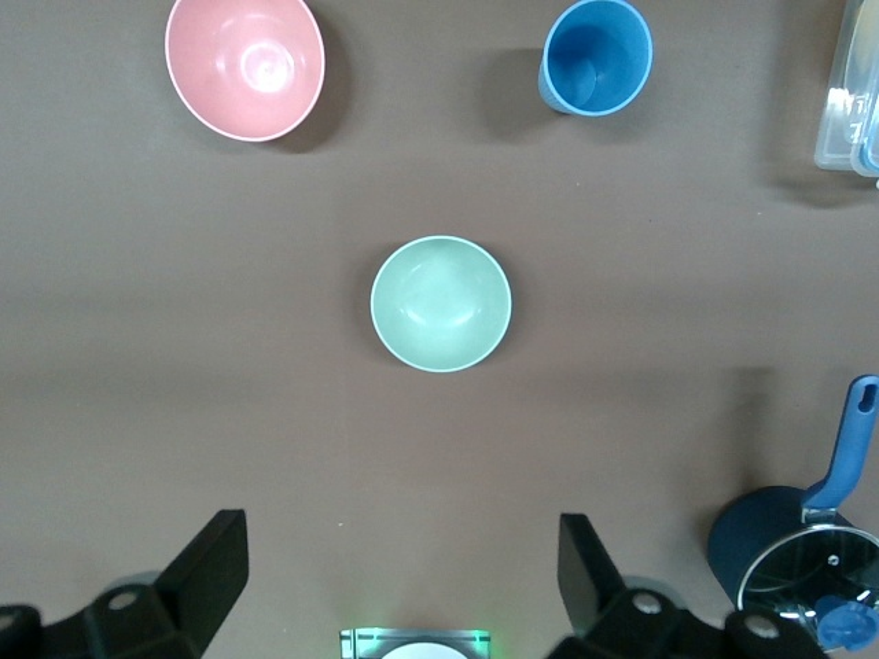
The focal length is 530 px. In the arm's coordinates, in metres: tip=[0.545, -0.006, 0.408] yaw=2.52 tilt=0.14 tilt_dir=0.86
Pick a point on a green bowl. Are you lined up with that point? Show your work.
Green bowl: pixel (441, 302)
Spot straight below the gripper: (433, 287)
Offset right in the picture ≈ 0.009 m
Offset up in the picture ≈ -0.016 m
Picture right, in the arm's axes = (cos(yaw), sin(yaw)) = (cos(2.52), sin(2.52)) = (-0.813, 0.582)
Picture up, in the arm's axes = (-sin(yaw), cos(yaw)) = (-0.582, -0.813)
Move = offset right × picture right + offset up × picture up = 0.009 × (-0.813, 0.582) + (-0.016) × (-0.582, -0.813) = (0.002, 0.018) m
Target = tip + move = (0.545, -0.006) + (0.002, 0.018) = (0.547, 0.012) m
Length of the move = √(0.002² + 0.018²) = 0.018 m
Lined up (within 0.02 m)? 0.018 < 0.02, so yes
